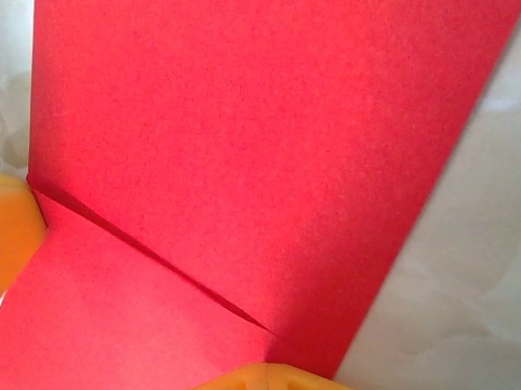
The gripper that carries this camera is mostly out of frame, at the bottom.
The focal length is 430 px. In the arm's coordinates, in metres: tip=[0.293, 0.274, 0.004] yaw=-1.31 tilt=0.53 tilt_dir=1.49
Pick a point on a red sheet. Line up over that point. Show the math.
Red sheet: at (251, 121)
Spot straight below the gripper: (272, 383)
Gap right in the picture ~ -0.003 m
Gap up in the picture ~ 0.056 m
Picture right, in the arm's axes = (cos(yaw), sin(yaw)) = (cos(-1.31), sin(-1.31)) = (0.258, -0.966)
Picture up, in the arm's axes = (-sin(yaw), cos(yaw)) = (0.966, 0.258)
Move = gap right * picture right + gap up * picture up = -0.003 * (0.258, -0.966) + 0.056 * (0.966, 0.258) = (0.053, 0.017) m
New position = tip + move = (0.293, 0.274) + (0.053, 0.017) = (0.346, 0.291) m
Distance to move = sqrt(0.053**2 + 0.017**2) = 0.056 m
Lined up already (within 0.02 m)? 0.056 >= 0.02, so no
